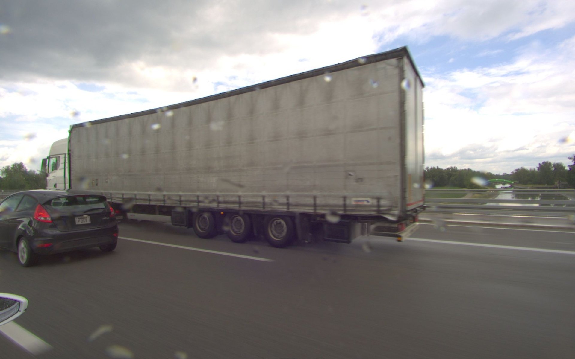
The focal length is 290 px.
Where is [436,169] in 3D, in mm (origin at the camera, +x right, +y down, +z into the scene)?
(2647, -262, 5242)

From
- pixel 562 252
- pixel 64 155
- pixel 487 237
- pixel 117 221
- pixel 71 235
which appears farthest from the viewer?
pixel 64 155

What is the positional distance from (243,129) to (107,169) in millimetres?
6711

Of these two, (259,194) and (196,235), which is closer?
(259,194)

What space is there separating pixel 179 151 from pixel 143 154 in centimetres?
189

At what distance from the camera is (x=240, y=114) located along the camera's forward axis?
7730mm

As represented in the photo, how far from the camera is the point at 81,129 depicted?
12.6 metres

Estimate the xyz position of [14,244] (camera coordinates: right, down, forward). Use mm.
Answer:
(-5421, 1133, 5833)

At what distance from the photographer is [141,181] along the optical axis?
10.0 metres

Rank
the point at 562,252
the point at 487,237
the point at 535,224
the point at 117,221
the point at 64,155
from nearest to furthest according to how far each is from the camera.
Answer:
the point at 117,221
the point at 562,252
the point at 487,237
the point at 535,224
the point at 64,155

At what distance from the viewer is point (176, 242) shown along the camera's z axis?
7.91 m

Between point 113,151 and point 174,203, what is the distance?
4.01 metres

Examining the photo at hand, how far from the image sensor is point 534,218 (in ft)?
38.3

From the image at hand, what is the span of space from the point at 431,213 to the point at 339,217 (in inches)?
73.5

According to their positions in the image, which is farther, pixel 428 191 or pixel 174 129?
pixel 174 129

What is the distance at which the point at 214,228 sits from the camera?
8.16 metres

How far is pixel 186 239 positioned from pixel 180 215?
1.85m

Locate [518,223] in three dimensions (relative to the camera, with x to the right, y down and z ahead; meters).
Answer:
(8.36, 1.33, 10.67)

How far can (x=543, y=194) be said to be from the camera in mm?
11548

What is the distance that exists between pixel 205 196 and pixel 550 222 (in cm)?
1245

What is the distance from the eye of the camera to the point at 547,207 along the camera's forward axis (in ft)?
34.5

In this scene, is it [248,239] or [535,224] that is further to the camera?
[535,224]

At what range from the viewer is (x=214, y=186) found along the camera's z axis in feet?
26.8
